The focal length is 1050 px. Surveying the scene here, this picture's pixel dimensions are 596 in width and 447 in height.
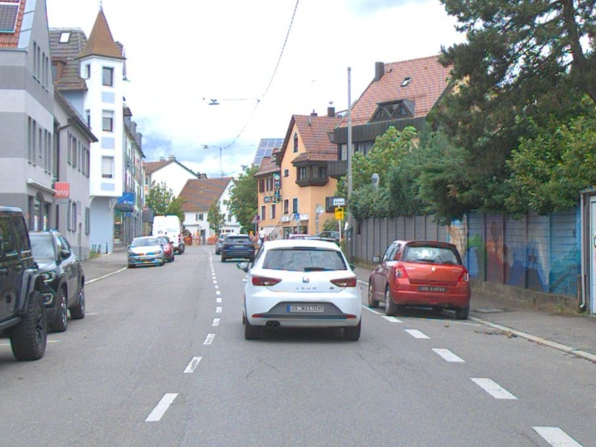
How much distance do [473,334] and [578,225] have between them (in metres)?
4.96

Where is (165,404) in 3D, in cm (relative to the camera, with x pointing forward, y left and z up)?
(972, 121, -158)

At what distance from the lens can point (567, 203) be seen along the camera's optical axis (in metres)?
20.9

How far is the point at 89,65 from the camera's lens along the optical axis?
2946 inches

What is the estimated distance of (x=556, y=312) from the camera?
838 inches

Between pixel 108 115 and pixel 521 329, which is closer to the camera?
pixel 521 329

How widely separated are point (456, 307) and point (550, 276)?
2.93m

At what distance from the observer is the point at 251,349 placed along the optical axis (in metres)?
14.3

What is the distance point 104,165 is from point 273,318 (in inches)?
2430

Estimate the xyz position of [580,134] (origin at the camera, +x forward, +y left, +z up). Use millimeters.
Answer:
(21802, -5953, 1799)

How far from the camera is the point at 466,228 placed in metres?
30.1

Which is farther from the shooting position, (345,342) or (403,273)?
(403,273)

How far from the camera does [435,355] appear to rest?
1403cm

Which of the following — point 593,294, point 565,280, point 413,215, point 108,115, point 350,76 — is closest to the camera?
point 593,294

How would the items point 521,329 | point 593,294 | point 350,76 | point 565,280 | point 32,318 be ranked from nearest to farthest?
point 32,318 → point 521,329 → point 593,294 → point 565,280 → point 350,76

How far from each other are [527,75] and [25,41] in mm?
23443

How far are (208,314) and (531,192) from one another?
7144 millimetres

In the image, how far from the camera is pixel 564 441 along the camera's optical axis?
811 centimetres

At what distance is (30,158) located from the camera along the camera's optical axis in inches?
1633

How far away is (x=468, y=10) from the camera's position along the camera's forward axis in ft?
73.9

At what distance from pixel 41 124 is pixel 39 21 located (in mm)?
3916

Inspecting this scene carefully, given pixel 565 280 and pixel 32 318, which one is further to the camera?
pixel 565 280

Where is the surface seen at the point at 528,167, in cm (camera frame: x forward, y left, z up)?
(2196, -489, 114)
